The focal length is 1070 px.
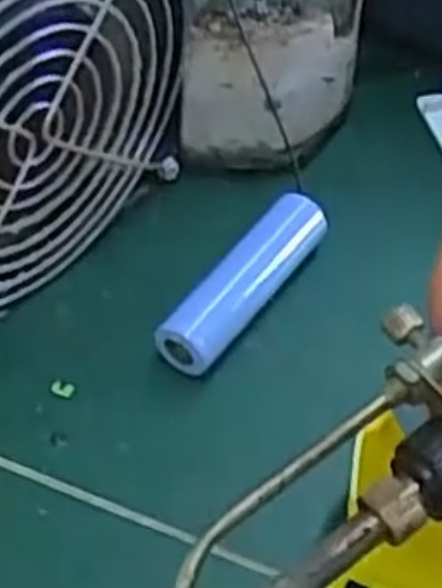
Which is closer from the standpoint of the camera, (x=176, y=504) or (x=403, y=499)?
(x=403, y=499)

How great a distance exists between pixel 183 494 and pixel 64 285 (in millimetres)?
79

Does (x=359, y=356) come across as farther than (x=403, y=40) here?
No

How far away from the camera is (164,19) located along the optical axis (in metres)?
0.30

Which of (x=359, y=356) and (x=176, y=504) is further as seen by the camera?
(x=359, y=356)

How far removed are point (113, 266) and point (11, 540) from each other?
0.10 metres

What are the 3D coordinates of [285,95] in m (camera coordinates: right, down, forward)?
(0.020, -0.061, 0.337)

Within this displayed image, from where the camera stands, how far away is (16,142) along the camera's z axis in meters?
0.28

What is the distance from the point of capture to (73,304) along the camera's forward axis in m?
0.32

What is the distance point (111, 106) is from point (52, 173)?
0.03 m

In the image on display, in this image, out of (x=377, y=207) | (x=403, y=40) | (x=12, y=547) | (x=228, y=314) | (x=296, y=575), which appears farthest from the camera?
(x=403, y=40)

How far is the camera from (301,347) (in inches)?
12.68

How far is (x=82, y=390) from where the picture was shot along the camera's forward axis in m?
0.30

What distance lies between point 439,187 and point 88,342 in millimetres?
130

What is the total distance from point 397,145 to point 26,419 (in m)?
0.16

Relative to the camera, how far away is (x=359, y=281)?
0.34 meters

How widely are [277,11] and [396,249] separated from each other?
102 mm

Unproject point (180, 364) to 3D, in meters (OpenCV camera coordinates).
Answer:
(-0.012, 0.020, 0.305)

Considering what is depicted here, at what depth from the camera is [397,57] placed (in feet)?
1.29

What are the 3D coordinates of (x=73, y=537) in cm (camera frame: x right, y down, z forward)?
(-3.8, 6.3, 27.3)

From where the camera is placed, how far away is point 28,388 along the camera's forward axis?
0.994 feet

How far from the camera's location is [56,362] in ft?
1.01

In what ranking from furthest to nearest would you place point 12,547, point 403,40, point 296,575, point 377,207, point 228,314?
point 403,40, point 377,207, point 228,314, point 12,547, point 296,575
